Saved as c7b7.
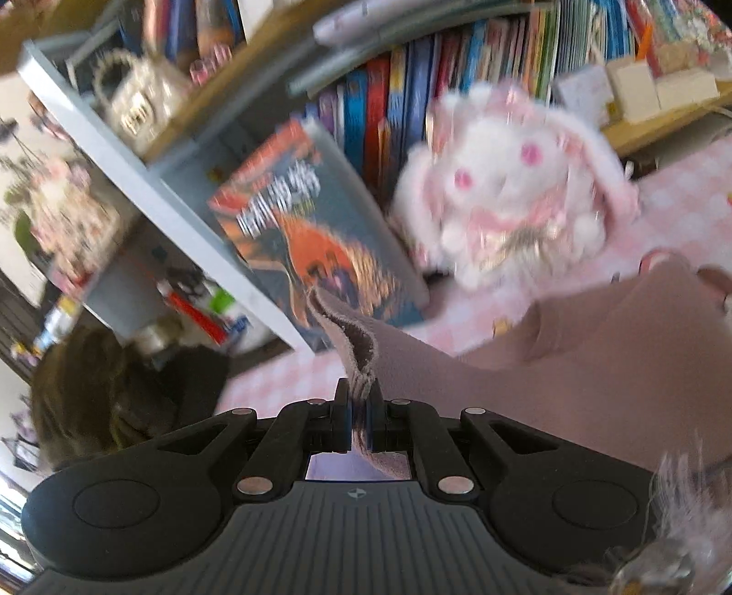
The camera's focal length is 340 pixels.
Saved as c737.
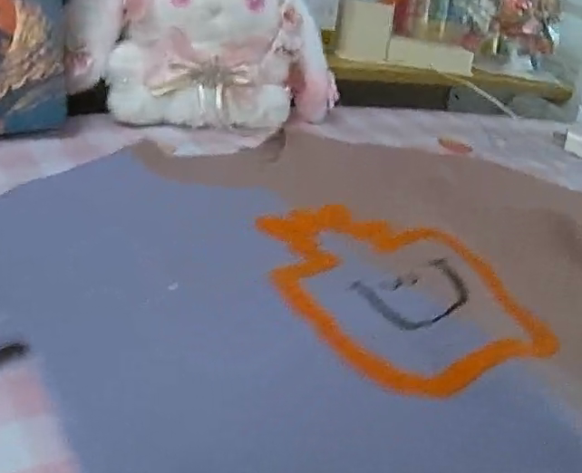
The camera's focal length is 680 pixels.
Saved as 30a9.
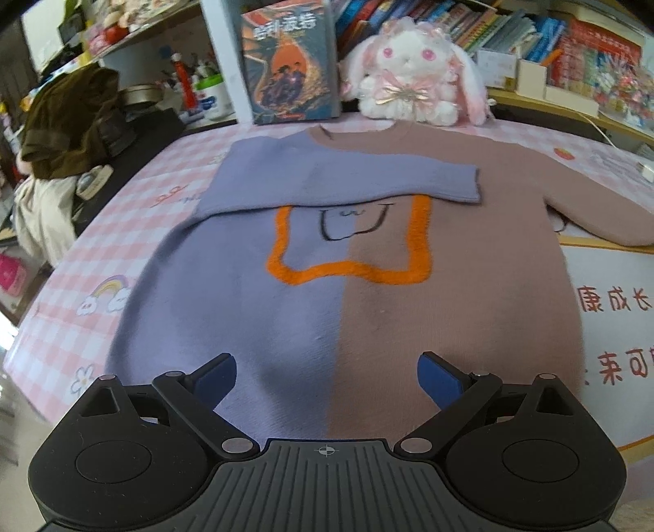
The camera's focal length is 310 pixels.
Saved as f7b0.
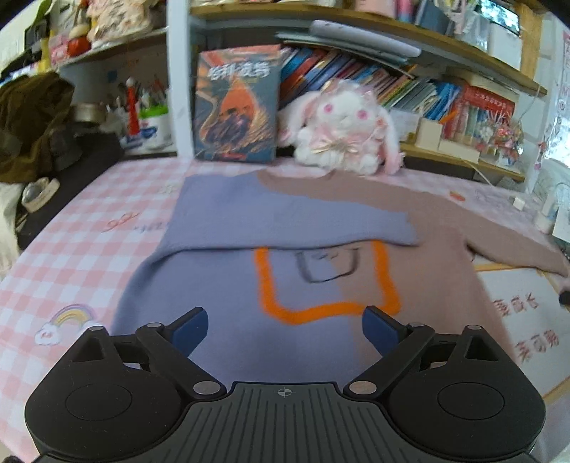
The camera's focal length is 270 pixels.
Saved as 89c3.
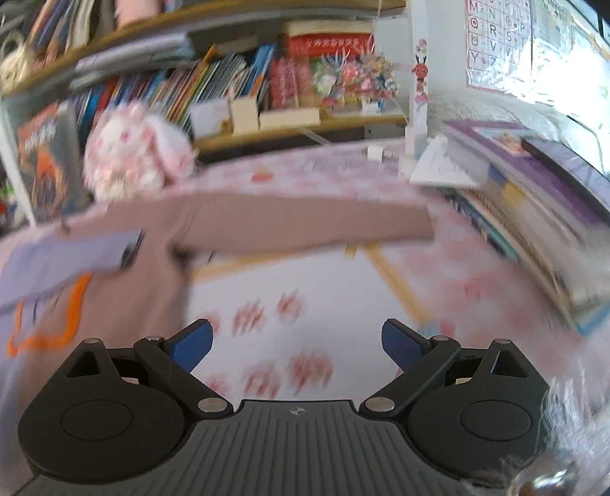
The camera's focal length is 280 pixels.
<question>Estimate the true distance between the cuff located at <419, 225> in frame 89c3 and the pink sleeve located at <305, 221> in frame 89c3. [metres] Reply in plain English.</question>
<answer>The pink sleeve located at <305, 221> in frame 89c3 lies at a distance from the cuff located at <419, 225> in frame 89c3 of about 0.135 m.</answer>
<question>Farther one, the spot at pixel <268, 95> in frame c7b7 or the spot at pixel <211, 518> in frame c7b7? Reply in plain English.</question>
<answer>Between the spot at pixel <268, 95> in frame c7b7 and the spot at pixel <211, 518> in frame c7b7, the one lying at greater depth is the spot at pixel <268, 95> in frame c7b7.</answer>
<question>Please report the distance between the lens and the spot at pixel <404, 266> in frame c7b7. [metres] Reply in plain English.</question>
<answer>The spot at pixel <404, 266> in frame c7b7 has a depth from the camera of 0.331 m.</answer>
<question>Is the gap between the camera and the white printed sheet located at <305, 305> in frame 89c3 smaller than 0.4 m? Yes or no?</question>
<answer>Yes</answer>
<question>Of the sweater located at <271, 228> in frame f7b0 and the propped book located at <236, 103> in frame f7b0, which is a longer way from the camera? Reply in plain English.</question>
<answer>Of the sweater located at <271, 228> in frame f7b0 and the propped book located at <236, 103> in frame f7b0, the more remote from the camera is the propped book.</answer>
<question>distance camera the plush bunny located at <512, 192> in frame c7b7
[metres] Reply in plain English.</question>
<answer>The plush bunny located at <512, 192> in frame c7b7 sits 0.237 m from the camera.</answer>
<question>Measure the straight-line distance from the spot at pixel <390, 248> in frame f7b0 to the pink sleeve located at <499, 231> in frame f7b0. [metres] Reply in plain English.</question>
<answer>The actual distance between the spot at pixel <390, 248> in frame f7b0 and the pink sleeve located at <499, 231> in frame f7b0 is close to 0.265 m.</answer>
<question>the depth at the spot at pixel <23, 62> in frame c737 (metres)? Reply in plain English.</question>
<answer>From where the picture was taken, the spot at pixel <23, 62> in frame c737 is about 0.492 m away.</answer>
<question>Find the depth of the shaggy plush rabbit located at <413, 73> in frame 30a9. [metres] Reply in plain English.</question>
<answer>The distance between the lens and the shaggy plush rabbit located at <413, 73> in frame 30a9 is 0.353 m.</answer>
